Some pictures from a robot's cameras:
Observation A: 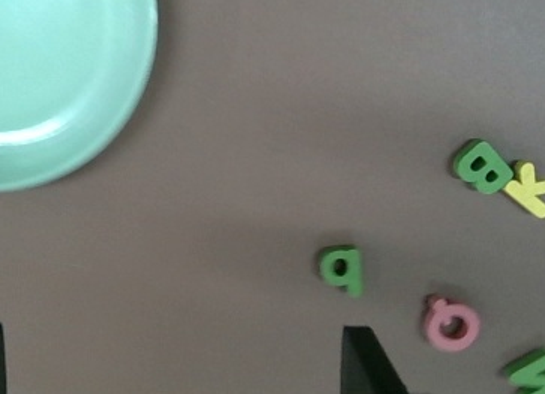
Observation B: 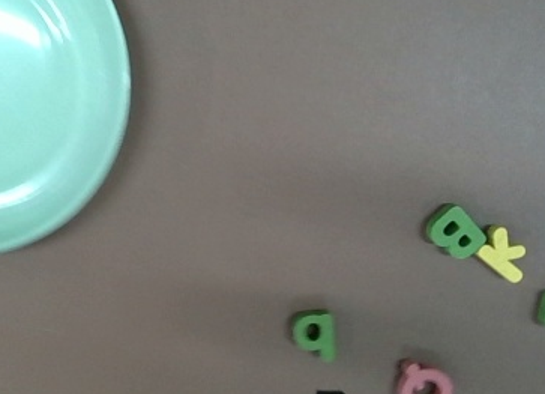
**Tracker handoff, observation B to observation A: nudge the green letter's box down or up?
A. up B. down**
A.

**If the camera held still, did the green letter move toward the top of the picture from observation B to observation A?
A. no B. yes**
B.

